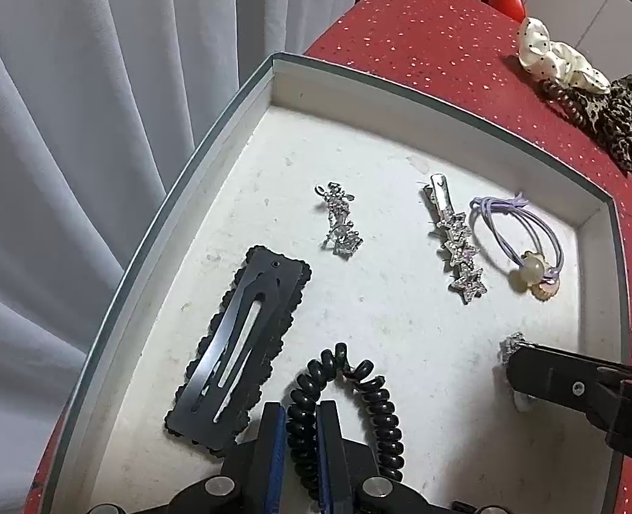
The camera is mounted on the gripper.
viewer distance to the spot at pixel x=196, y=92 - 42.0 cm.
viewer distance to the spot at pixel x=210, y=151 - 14.7 cm.
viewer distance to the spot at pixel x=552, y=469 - 12.9 cm.
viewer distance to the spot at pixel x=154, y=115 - 35.4 cm.
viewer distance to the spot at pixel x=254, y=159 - 18.1 cm.
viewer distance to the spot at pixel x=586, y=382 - 10.0 cm.
